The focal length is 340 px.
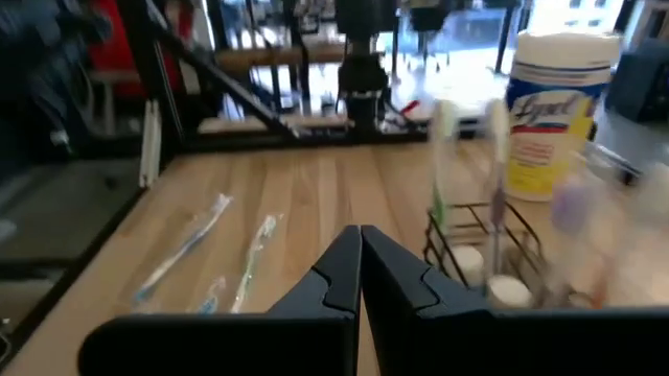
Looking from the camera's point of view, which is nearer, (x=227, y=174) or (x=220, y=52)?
(x=227, y=174)

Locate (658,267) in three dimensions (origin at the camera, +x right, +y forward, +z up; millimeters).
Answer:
(342, 355, -88)

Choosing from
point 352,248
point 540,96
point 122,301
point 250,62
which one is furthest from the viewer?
point 250,62

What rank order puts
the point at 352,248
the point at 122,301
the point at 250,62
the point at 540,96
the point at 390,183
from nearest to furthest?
1. the point at 352,248
2. the point at 122,301
3. the point at 540,96
4. the point at 390,183
5. the point at 250,62

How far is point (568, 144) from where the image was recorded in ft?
1.355

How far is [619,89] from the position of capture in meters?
2.778

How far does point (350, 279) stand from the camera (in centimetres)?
7.0

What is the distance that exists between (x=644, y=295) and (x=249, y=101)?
588 millimetres

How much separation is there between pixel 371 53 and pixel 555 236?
15.00 inches

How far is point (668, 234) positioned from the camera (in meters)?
0.396

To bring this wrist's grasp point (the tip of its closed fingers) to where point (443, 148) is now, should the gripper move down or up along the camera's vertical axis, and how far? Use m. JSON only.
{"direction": "up", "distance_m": 0.046}

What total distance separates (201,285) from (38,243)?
25.4cm

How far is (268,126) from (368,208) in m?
0.269

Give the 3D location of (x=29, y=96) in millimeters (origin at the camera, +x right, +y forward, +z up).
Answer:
(-509, 567, 148)

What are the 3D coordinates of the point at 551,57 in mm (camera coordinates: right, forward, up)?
(244, 376, 141)

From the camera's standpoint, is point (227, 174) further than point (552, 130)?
Yes

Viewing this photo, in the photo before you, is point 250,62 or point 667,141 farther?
point 667,141

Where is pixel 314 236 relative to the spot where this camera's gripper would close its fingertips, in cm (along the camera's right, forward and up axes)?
(-3.3, 31.3, -4.6)

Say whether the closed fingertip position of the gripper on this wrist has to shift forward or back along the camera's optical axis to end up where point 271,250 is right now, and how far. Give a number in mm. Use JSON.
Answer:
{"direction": "forward", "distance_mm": 295}

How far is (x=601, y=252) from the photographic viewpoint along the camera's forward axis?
1.239 ft

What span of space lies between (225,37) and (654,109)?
316.4cm

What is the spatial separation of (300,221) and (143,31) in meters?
0.395

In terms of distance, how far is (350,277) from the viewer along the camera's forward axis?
2.78 inches

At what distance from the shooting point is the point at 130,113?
2007mm

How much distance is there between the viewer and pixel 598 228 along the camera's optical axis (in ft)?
1.350

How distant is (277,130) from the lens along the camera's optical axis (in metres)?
0.631

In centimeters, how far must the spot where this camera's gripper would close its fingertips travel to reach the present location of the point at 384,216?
34.7
